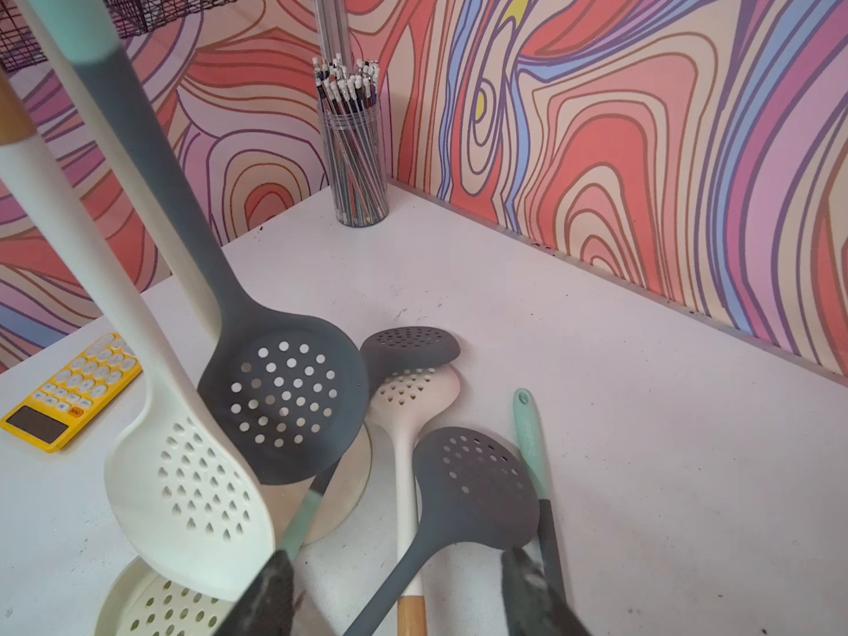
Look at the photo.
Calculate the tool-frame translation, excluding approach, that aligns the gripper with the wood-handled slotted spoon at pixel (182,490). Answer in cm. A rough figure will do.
left by 13 cm, then down by 8 cm
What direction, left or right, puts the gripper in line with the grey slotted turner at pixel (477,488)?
right
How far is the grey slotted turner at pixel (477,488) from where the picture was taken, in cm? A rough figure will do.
28 cm
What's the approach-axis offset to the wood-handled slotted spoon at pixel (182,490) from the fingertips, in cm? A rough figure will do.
11 cm
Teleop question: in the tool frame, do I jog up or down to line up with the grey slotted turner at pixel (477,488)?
down
